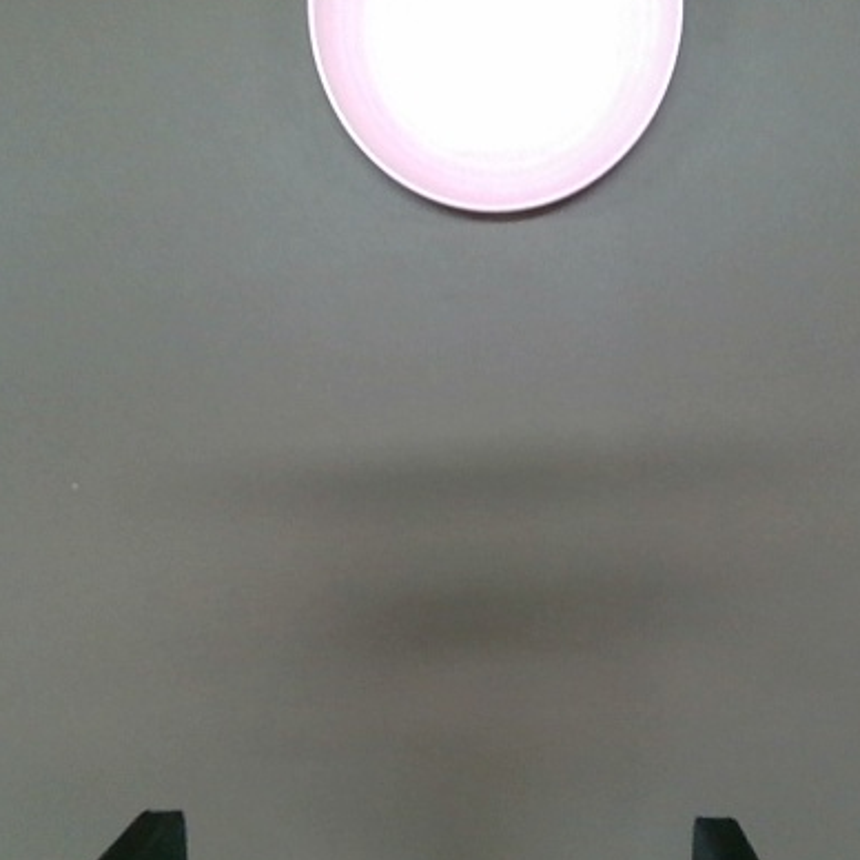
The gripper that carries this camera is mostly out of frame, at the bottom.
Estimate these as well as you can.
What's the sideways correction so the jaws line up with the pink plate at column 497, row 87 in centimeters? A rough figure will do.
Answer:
right by 1 centimetre
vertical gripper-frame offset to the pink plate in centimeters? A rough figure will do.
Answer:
up by 27 centimetres
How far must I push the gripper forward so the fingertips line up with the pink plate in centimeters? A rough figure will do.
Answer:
34 centimetres
